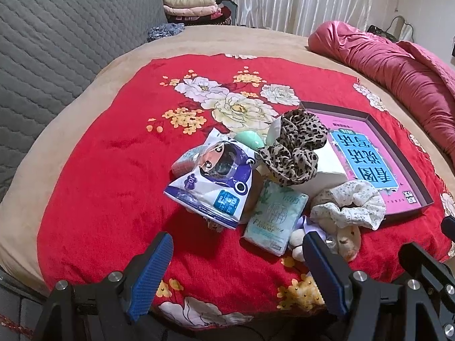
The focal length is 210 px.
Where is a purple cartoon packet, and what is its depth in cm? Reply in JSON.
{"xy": [213, 180], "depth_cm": 20.3}
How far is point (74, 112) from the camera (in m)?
0.419
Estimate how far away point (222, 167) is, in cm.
22.0
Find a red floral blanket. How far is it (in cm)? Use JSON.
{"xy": [108, 180], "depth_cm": 27.1}
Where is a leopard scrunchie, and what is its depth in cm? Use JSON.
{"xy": [292, 153], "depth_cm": 22.1}
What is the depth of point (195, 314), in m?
0.203
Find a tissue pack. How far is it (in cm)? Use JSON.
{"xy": [275, 218], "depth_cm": 22.1}
